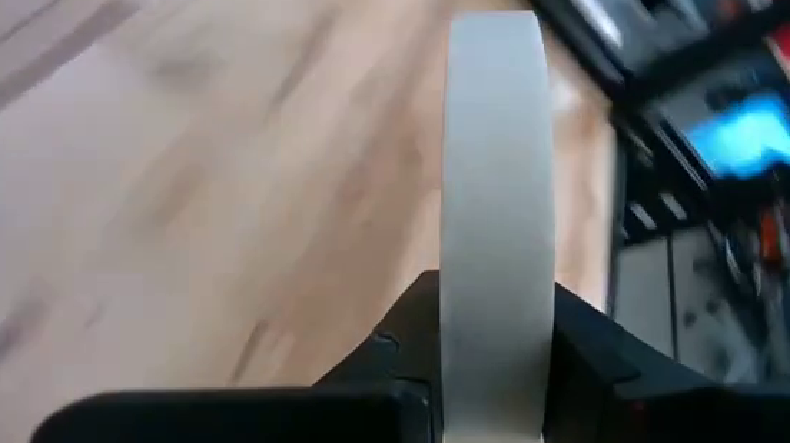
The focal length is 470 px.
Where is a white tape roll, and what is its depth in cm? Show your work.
Location: (500, 196)
Edge pixels: (441, 237), (554, 237)
Size in pixels = 554 - 441 = 113 px
True size ≈ 1.8 cm
Distance = focal length · true size / size in pixels = 470 · 1.8 / 113 = 7.5 cm
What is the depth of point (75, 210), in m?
0.165
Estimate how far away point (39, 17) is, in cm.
17.8
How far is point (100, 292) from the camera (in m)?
0.163
